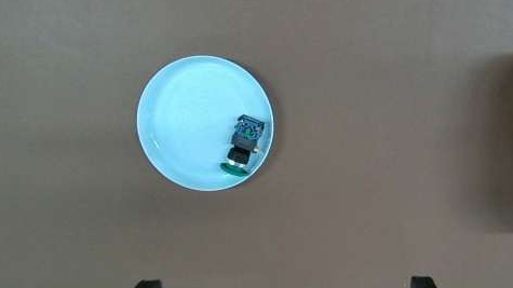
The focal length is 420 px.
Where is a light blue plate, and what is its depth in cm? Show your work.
Location: (196, 98)
Endpoints: (137, 123), (273, 123)
Apparent span = 273 - 137 = 136 px
True span ~ 18.4 cm
Depth = focal length * true span / apparent span = 420 * 18.4 / 136 = 56.8 cm
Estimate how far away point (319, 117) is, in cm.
57.3
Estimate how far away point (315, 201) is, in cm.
59.2
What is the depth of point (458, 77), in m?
0.56
